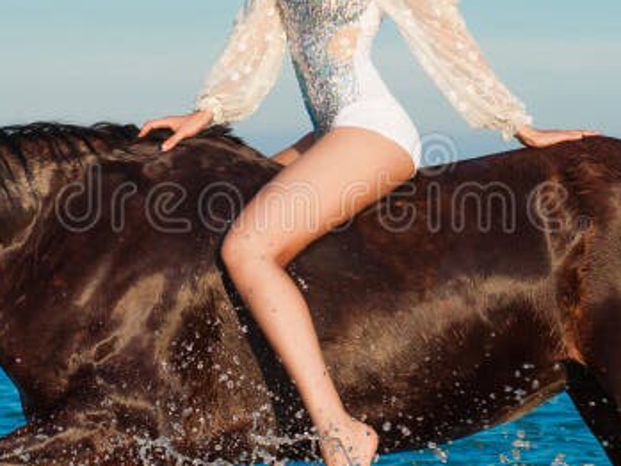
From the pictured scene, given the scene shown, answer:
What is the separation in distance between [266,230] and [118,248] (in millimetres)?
547

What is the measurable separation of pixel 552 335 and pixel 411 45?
108 centimetres

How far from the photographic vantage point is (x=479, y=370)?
4.14 metres

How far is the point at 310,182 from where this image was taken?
3966mm

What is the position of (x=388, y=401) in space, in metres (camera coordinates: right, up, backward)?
(0.26, -0.55, -4.13)

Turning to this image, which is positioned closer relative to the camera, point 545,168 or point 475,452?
point 545,168

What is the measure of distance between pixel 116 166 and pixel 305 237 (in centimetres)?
77

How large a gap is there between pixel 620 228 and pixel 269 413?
1.30m

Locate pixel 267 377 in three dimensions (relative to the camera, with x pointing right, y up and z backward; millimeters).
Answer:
(-141, -477, -4126)

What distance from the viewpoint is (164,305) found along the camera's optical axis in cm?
409

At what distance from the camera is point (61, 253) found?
416cm

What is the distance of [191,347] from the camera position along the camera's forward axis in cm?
410

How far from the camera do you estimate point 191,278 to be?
412cm

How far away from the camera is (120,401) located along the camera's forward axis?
4003mm

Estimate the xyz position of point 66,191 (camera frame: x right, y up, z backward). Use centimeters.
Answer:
(-84, 14, -427)

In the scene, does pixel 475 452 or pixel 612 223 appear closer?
pixel 612 223

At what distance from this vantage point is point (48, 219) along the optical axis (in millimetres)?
4230

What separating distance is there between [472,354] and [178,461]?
1.02 metres

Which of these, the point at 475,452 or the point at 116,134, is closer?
the point at 116,134

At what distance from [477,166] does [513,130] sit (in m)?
0.17

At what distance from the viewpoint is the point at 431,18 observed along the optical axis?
13.7ft
